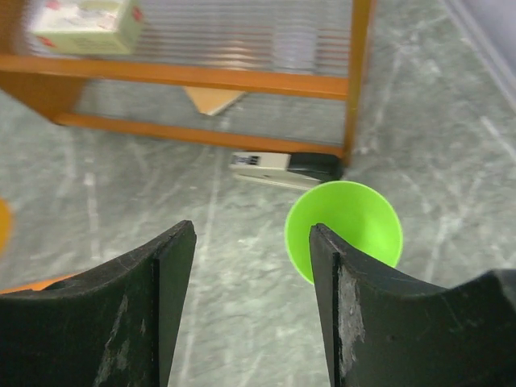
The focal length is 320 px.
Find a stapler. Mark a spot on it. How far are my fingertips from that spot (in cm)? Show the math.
Where the fingertips would meet: pixel (257, 227), depth ≈ 14.9 cm
Stapler: pixel (300, 169), depth ≈ 37.4 cm
Ahead = object depth - fingertip depth = 37.4 - 14.9 = 22.5 cm
Right of the fingertips ≈ 4.6 cm
Down from the fingertips ≈ -4.2 cm
Total distance = √(ahead² + right² + down²) = √(22.5² + 4.6² + (-4.2)²) = 23.3 cm
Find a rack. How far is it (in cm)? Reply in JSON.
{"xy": [47, 84], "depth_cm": 49.3}
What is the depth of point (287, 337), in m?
0.36
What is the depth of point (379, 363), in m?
0.07
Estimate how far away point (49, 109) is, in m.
0.51
